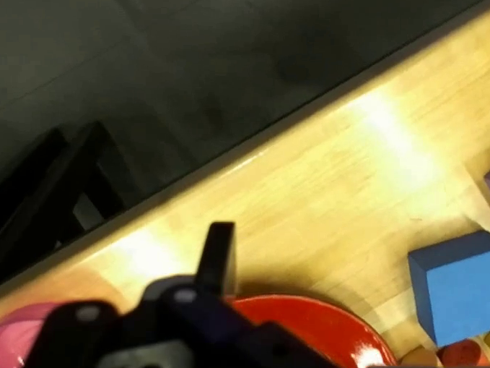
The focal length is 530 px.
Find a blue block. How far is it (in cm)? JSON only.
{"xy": [467, 292], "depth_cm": 44.0}
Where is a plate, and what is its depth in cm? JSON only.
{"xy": [306, 319], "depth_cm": 44.5}
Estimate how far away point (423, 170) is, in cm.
44.7
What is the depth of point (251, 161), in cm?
42.3
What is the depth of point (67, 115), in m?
1.34
